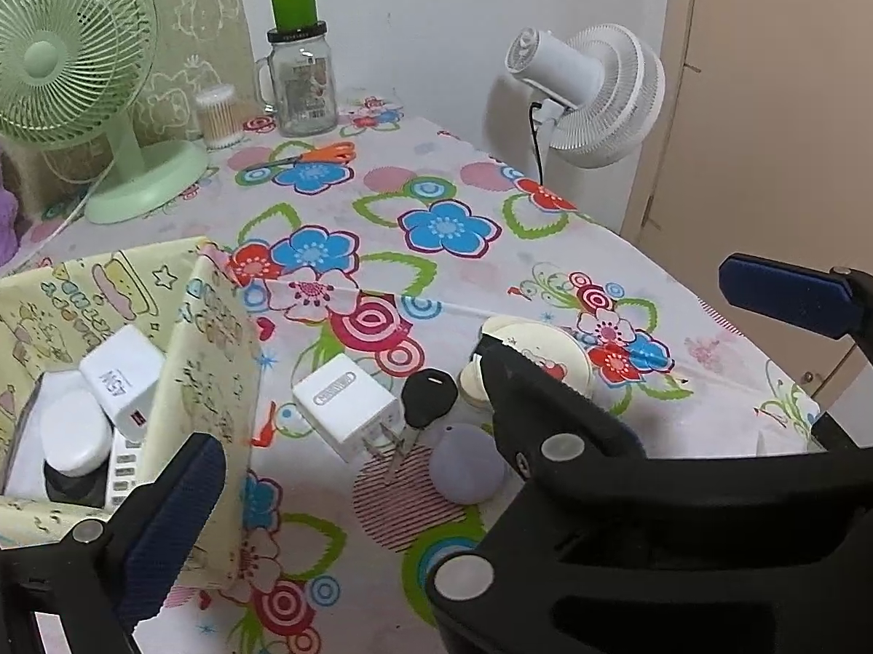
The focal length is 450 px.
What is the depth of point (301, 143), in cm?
50.9
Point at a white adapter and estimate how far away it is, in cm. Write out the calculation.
Pixel: (349, 407)
Edges: (319, 368), (377, 439)
Apparent span = √((377 − 319)² + (439 − 368)²) = 92 px
Actual span ≈ 4.9 cm
Depth = focal length × actual span / apparent span = 450 × 4.9 / 92 = 24.0 cm
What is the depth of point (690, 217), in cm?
108.0
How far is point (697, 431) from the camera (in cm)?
21.8
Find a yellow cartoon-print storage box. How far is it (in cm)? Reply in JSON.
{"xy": [25, 325], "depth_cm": 22.6}
